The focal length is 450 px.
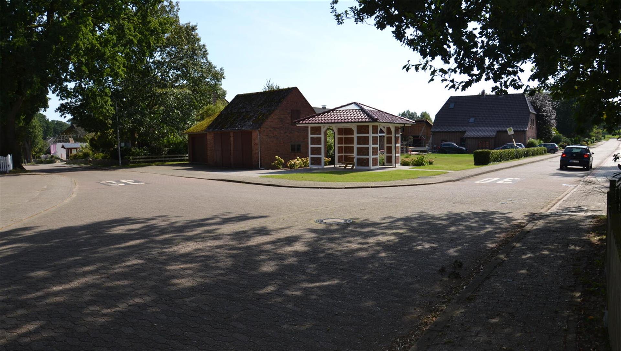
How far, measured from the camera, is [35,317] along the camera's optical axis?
496 centimetres

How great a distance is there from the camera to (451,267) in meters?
6.91

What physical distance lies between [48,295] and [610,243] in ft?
21.9

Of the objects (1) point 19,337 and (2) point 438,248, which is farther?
(2) point 438,248

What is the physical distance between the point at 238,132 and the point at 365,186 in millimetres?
17810

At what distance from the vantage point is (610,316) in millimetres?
3955

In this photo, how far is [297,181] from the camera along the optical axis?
2205 cm

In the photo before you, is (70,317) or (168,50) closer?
(70,317)

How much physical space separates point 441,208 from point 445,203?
1119 millimetres

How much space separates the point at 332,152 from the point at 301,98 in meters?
4.93

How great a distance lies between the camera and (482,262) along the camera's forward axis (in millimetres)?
7242

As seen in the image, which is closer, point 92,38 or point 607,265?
point 607,265

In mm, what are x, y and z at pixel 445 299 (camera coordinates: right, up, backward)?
(1713, -1567, -5648)

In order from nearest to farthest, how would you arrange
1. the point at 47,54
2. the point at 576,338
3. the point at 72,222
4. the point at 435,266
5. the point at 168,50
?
the point at 576,338 → the point at 435,266 → the point at 72,222 → the point at 47,54 → the point at 168,50

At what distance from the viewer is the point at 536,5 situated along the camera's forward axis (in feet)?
20.7

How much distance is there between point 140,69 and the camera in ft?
132

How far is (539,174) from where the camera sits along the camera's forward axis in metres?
25.6

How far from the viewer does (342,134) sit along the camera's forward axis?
3272 cm

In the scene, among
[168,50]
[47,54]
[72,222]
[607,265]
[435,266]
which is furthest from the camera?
[168,50]

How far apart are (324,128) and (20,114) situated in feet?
76.1

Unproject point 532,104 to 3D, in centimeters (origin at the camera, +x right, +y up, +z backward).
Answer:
(3376, 1080, -6762)

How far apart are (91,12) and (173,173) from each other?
13.6 metres

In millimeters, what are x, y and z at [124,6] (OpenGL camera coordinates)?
(-14301, 12972, -34219)
